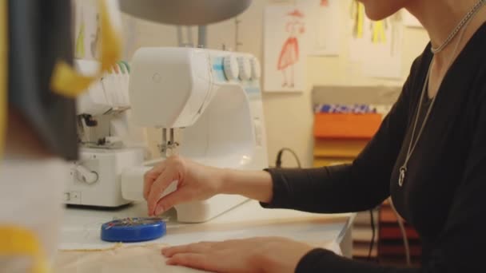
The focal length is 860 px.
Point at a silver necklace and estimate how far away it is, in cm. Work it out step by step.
Position in the image: (432, 104)
Edge pixels: (398, 183), (481, 0)
Apparent size = sqrt((481 - 398)**2 + (183 - 0)**2) = 201 px
Real size ~ 33.9 cm
Depth = focal length * real size / apparent size = 860 * 33.9 / 201 = 145.0 cm
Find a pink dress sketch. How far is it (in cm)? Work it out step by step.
Position in the image: (291, 48)
Edge pixels: (284, 86), (296, 9)
Apparent size = sqrt((296 - 284)**2 + (86 - 9)**2) = 78 px
Real size ~ 22.7 cm
Depth = focal length * real size / apparent size = 860 * 22.7 / 78 = 250.3 cm
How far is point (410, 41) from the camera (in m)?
2.48
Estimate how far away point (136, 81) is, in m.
1.61
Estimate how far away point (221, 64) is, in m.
1.71
